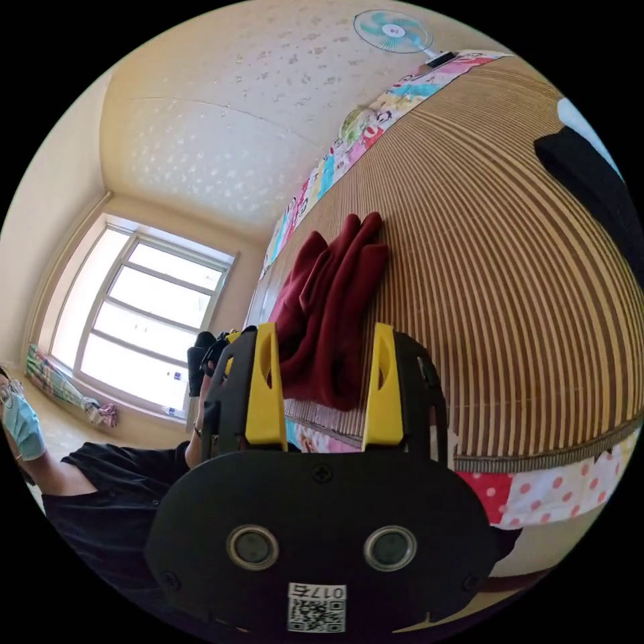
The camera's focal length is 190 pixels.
- Compared with the spot at pixel <180, 287>, is the spot at pixel <383, 268> farther from the camera?
(a) No (b) Yes
- a
- Give the depth of the spot at pixel <263, 166> relative to the camera.
(a) 0.61 m (b) 1.12 m (c) 2.08 m
- b
- Which is at less depth: the spot at pixel <240, 183> or the spot at pixel <196, 210>?
(a) the spot at pixel <240, 183> (b) the spot at pixel <196, 210>
- a
- i need the depth for the spot at pixel <200, 243>
(a) 7.83 m (b) 1.62 m (c) 3.56 m (d) 17.21 m
- b
- How far is it from the spot at pixel <200, 243> over to the spot at pixel <180, 287>?
(a) 0.26 m (b) 1.04 m (c) 0.52 m
- c
- Compute the norm of the vector from the spot at pixel <240, 183> to the spot at pixel <272, 210>.
(a) 0.41 m (b) 0.67 m
- a
- Checking: how far is the spot at pixel <272, 210> from my camera right now?
(a) 0.97 m (b) 2.47 m (c) 1.55 m
- c
